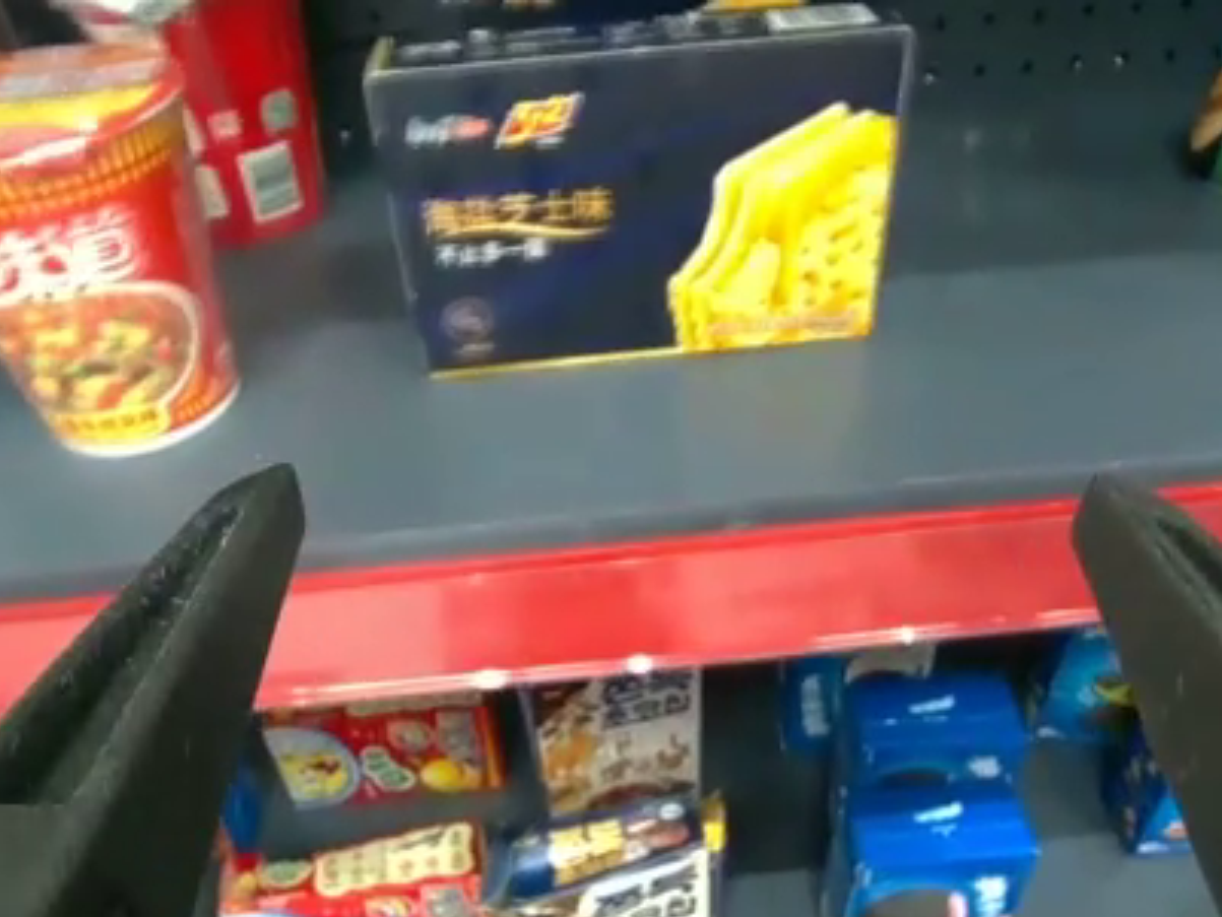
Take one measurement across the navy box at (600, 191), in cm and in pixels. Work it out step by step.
Real size ≈ 15.6 cm
Edge pixels: (391, 209), (892, 167)
Size in pixels = √((892 − 391)² + (209 − 167)²) = 503 px
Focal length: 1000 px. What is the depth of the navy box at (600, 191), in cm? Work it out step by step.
Depth = focal length × real size / size in pixels = 1000 × 15.6 / 503 = 31.0 cm
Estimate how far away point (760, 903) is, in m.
0.626
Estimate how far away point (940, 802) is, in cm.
54.9
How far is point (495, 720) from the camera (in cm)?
67.1
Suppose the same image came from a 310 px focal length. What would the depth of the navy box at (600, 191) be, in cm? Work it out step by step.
Depth = focal length × real size / size in pixels = 310 × 15.6 / 503 = 9.6 cm
